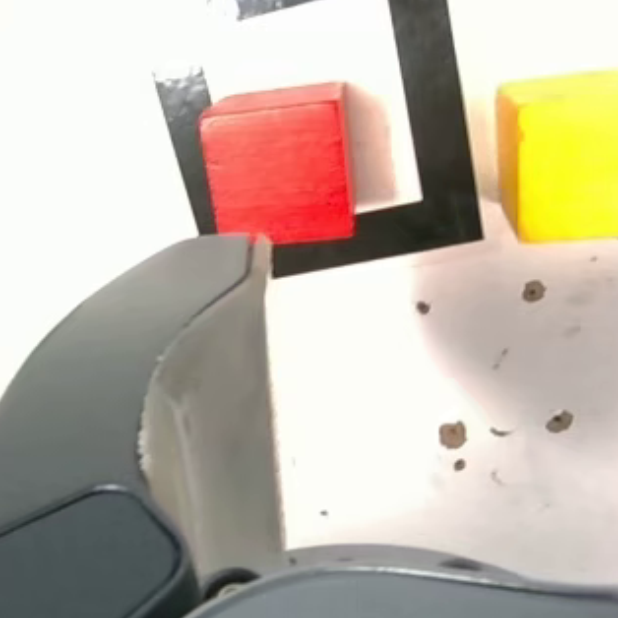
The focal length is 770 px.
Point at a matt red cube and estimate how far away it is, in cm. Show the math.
Location: (276, 146)
Endpoints: (207, 172), (346, 160)
Size in pixels = √((346 - 207)² + (172 - 160)²) = 140 px
Actual size ≈ 4.0 cm
Depth = focal length · actual size / size in pixels = 770 · 4.0 / 140 = 22.0 cm
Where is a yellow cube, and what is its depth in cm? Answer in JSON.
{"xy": [583, 138], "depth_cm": 20.2}
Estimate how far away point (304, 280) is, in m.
0.279
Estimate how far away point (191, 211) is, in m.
0.273
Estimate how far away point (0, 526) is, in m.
0.073
